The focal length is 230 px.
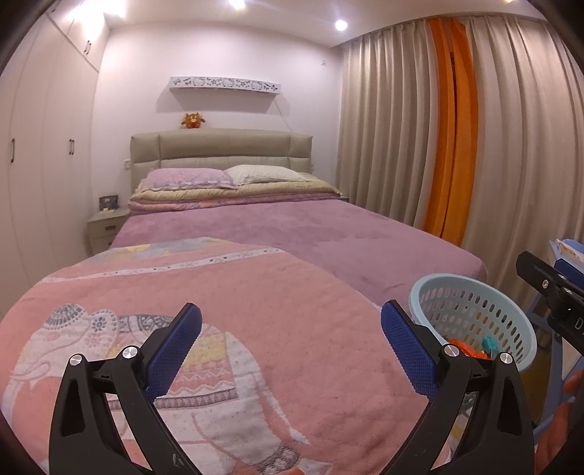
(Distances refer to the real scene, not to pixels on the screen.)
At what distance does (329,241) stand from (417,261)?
401mm

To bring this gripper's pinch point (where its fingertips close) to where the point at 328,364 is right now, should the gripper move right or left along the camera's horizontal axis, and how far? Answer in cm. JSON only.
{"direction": "right", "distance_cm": 3.3}

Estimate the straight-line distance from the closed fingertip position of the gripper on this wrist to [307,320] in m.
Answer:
0.119

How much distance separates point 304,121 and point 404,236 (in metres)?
1.941

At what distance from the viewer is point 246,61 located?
1.797 metres

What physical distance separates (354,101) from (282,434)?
2.865 m

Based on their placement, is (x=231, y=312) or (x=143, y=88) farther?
(x=143, y=88)

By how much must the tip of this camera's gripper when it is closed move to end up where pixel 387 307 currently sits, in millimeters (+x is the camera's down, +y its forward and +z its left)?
(-4, -32, -46)

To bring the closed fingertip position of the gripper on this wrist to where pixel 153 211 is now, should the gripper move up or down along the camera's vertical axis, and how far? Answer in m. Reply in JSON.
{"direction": "up", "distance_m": 0.240}

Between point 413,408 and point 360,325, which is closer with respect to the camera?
point 413,408

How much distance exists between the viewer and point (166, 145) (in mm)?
1668

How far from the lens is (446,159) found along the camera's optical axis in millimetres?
1419

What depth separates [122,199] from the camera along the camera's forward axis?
175.2 centimetres

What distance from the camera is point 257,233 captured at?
3.351ft

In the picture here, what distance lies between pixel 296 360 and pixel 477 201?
1803mm

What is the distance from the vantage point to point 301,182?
1.834m

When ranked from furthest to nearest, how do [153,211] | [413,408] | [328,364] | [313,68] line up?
1. [313,68]
2. [153,211]
3. [328,364]
4. [413,408]

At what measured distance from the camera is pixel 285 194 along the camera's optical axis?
67.86 inches

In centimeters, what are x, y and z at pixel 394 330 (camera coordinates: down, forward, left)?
(4.0, 9.0, -4.6)

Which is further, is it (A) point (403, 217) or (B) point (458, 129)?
(A) point (403, 217)

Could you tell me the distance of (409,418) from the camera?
0.401 ft

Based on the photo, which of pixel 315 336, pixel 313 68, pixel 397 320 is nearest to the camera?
pixel 397 320

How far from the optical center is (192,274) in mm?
294

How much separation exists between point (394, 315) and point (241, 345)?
6.21 inches

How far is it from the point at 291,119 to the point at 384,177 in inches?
48.42

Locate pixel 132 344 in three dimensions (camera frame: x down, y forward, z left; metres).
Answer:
(0.106, 0.173, 0.168)

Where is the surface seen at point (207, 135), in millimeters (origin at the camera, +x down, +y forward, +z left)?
(-1003, 1829, 803)
